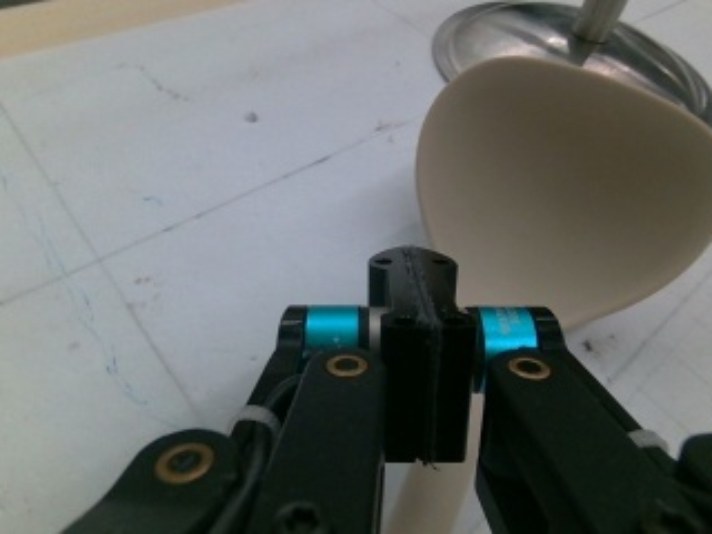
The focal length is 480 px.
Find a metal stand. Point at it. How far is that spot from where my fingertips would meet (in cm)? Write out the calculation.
Where the fingertips would meet: pixel (401, 299), depth ≈ 11.4 cm
Metal stand: pixel (577, 36), depth ≈ 24.2 cm
Ahead = object depth − fingertip depth = 24.2 − 11.4 = 12.8 cm
Right of the fingertips ≈ 9.9 cm
Down from the fingertips ≈ -12.4 cm
Total distance = √(ahead² + right² + down²) = √(12.8² + 9.9² + (-12.4)²) = 20.4 cm
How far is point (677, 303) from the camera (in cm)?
16.5
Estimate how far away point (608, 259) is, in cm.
14.2
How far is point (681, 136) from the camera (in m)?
0.131
